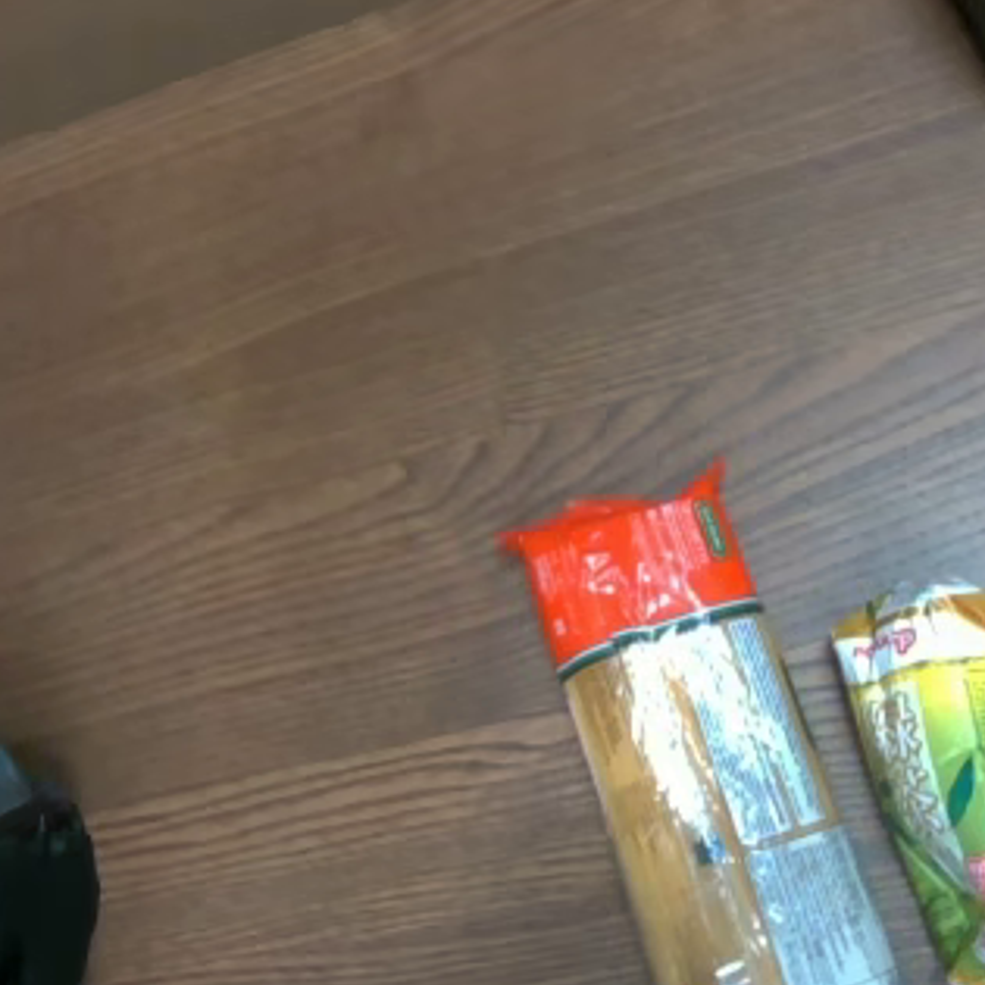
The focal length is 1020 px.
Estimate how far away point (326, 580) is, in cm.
45.0
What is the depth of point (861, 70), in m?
0.462
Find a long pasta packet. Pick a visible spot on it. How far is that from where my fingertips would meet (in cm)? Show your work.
Where the fingertips would meet: pixel (601, 857), depth ≈ 9.5 cm
Long pasta packet: pixel (764, 933), depth ≈ 33.3 cm
Ahead = object depth − fingertip depth = 33.3 − 9.5 = 23.8 cm
Right of the fingertips ≈ 5.1 cm
Down from the fingertips ≈ 11.0 cm
Straight-line distance = √(ahead² + right² + down²) = √(23.8² + 5.1² + 11.0²) = 26.7 cm
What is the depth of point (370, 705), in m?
0.428
